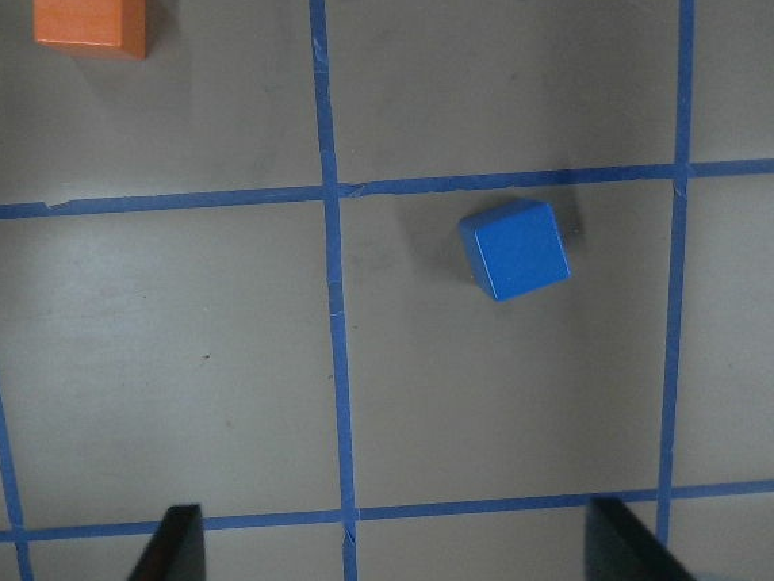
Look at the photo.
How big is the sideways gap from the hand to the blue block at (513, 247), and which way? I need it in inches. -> Measured sideways from the fingers, the position of the blue block at (513, 247) is 3.5 in to the right.
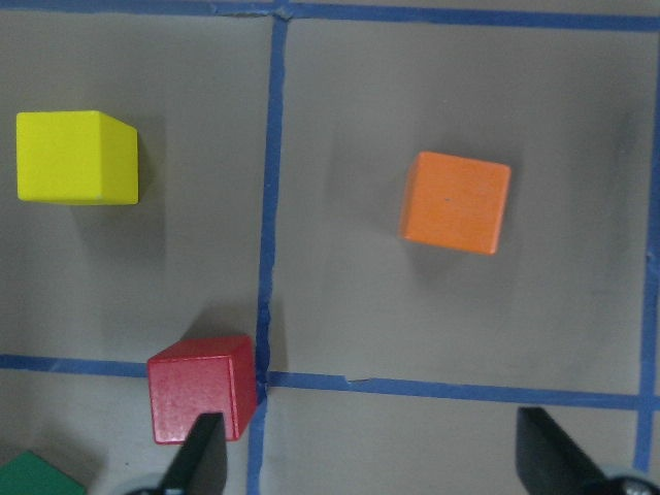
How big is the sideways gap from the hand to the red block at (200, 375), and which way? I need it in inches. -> Measured sideways from the fingers, the position of the red block at (200, 375) is 3.3 in to the left.
